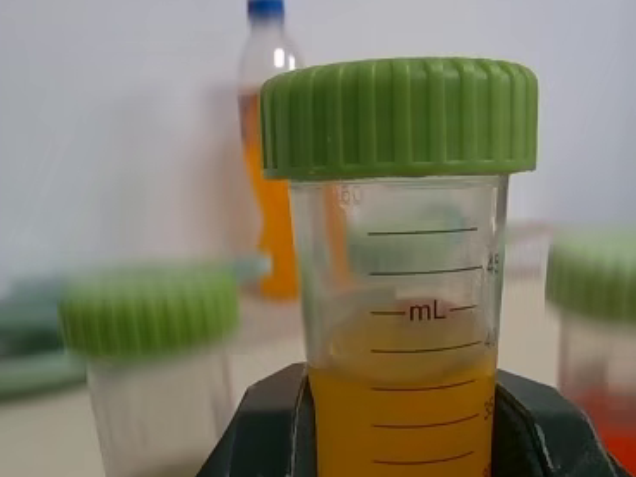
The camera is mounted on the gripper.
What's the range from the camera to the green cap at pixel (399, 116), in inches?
2.9 inches

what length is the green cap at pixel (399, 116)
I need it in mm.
33 millimeters

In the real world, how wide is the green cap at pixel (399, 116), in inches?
0.5 inches

